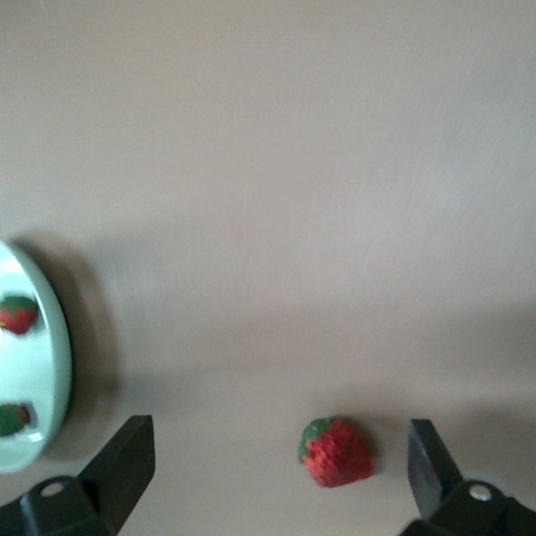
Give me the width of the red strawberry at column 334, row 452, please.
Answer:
about 35 mm
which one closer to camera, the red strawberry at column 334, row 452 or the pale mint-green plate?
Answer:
the red strawberry
